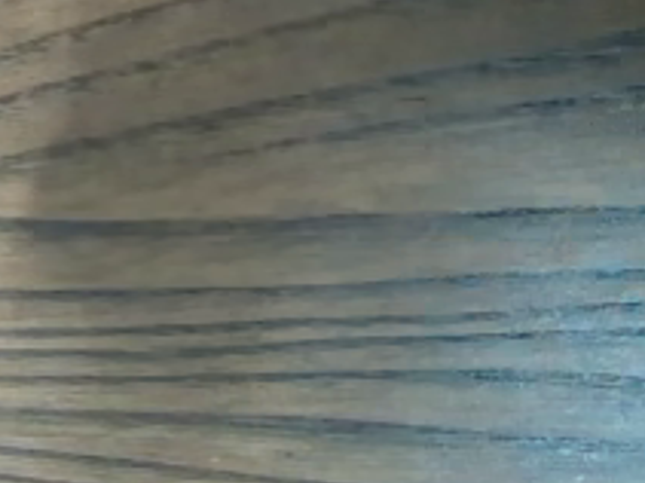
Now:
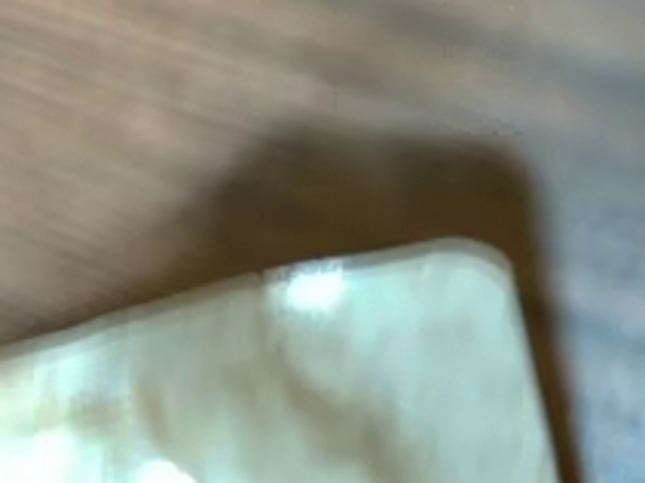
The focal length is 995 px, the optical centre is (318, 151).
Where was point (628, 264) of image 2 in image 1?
[374, 374]
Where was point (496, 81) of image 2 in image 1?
[201, 264]
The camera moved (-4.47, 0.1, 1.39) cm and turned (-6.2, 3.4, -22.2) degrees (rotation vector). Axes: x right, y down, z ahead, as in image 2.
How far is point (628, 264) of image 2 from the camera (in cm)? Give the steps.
Same point in image 1: (374, 374)
Lens distortion: small
With the camera's turn undone = (374, 374) rotated by (6.2, -3.4, 22.2) degrees = (249, 259)
Parallax in x = 249 - 628 = -379 px
Pixels from centre = 249 - 318 = -69 px
Depth = (focal length · move right - pixels from centre · move ahead) / parallax = (995 · (-4.47) - (-69) · 1.39) / (-379) = (-4447.65 - (-95.91)) / (-379) = -4351.74 / (-379) = 11.5 cm
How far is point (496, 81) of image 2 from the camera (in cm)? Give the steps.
Same point in image 1: (201, 264)
Lens distortion: small
With the camera's turn undone = (201, 264) rotated by (6.2, -3.4, 22.2) degrees = (129, 95)
Parallax in x = 129 - 496 = -367 px
Pixels from centre = 129 - 318 = -189 px
Depth = (focal length · move right - pixels from centre · move ahead) / parallax = (995 · (-4.47) - (-189) · 1.39) / (-367) = (-4447.65 - (-262.71)) / (-367) = -4184.94 / (-367) = 11.4 cm
